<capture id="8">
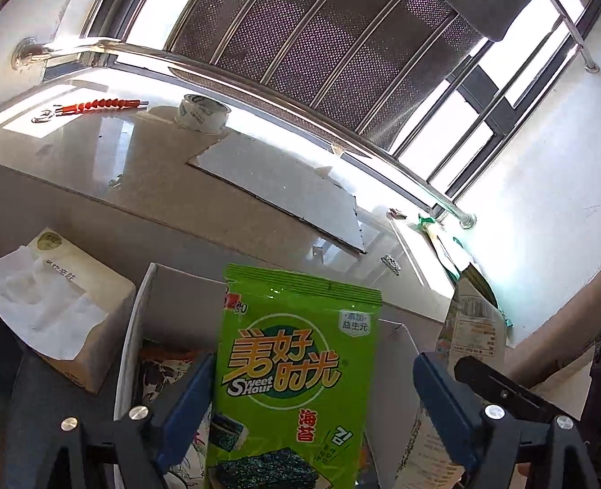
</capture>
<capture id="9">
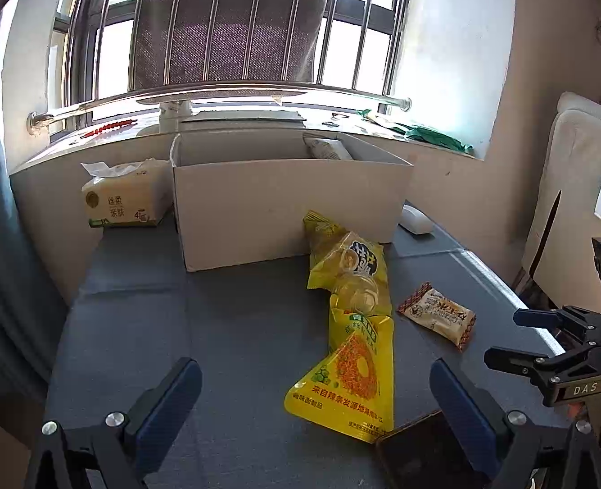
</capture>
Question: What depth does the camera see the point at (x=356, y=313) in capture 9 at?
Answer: about 222 millimeters

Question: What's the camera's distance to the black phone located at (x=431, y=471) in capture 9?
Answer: about 119 millimeters

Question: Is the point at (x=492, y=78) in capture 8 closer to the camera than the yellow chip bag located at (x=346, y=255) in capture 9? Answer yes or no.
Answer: no

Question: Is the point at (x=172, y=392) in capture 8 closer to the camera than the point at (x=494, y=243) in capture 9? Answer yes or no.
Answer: yes

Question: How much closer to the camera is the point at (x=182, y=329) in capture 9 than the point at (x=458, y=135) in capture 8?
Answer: 417 millimeters

